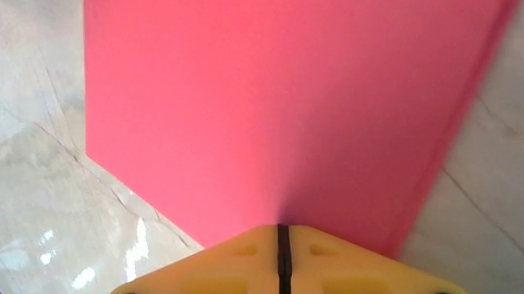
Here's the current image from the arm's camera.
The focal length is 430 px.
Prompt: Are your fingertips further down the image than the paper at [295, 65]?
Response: Yes.

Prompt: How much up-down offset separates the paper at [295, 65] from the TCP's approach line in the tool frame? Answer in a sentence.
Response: Shift 0.041 metres up to line up.

